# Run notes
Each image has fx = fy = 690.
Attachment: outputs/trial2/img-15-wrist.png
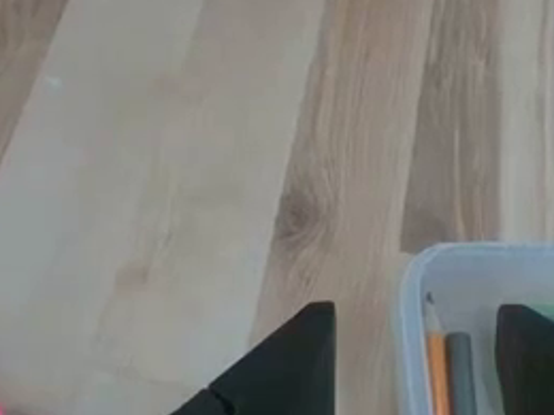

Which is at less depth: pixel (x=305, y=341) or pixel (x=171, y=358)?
Pixel (x=305, y=341).
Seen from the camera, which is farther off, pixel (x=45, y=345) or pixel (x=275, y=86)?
Pixel (x=275, y=86).
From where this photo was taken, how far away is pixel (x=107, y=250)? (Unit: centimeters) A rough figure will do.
22 cm.
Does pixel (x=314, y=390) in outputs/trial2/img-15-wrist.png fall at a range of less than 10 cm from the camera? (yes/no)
Yes.
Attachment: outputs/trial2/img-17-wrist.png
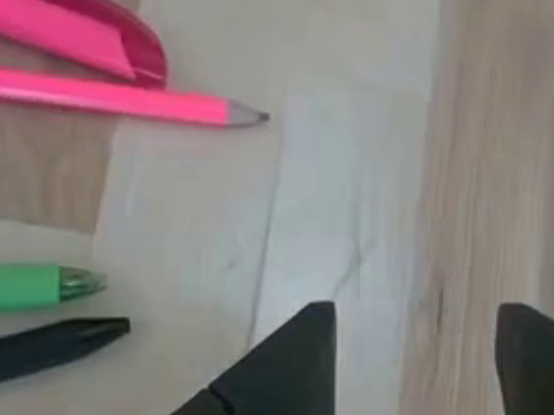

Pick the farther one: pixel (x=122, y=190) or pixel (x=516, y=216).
Pixel (x=516, y=216).
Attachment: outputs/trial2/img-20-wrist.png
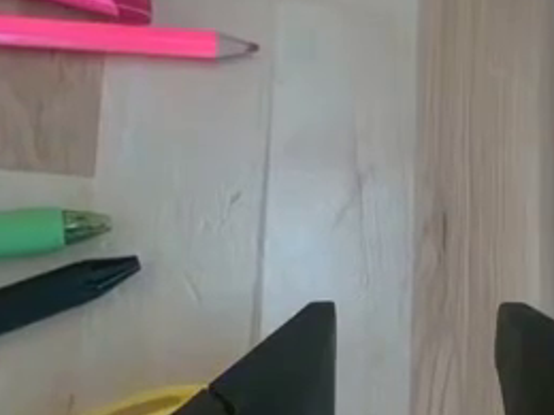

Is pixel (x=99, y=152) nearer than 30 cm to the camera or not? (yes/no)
Yes.
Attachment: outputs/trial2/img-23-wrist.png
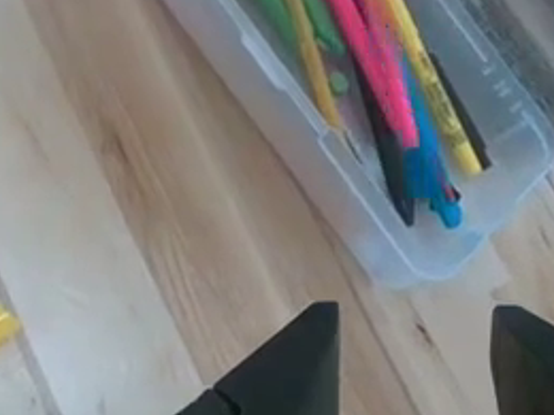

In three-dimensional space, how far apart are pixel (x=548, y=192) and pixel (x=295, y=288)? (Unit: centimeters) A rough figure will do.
20 cm.
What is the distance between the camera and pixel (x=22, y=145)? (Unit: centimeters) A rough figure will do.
23 cm.
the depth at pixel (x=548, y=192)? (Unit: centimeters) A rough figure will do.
39 cm.
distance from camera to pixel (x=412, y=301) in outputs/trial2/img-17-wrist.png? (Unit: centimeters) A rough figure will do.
20 cm.
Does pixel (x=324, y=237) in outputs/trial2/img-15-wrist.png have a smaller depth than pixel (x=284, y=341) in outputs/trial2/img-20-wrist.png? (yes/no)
No.
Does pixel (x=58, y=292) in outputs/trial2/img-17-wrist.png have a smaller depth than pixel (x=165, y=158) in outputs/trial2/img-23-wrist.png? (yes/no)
Yes.
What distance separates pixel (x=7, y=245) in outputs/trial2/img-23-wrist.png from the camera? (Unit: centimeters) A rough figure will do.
22 cm.
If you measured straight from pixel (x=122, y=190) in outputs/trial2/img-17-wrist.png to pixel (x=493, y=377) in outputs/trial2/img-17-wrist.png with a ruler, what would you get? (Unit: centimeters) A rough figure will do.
12 cm.
